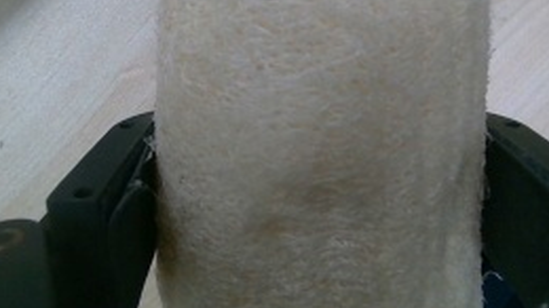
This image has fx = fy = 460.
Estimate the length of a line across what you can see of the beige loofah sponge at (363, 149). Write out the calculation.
Actual size ≈ 5.6 cm
Endpoints: (157, 149), (482, 149)
Size in the image = 482 − 157 = 325 px
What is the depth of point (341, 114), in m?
0.067
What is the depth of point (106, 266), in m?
0.067
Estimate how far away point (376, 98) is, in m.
0.067
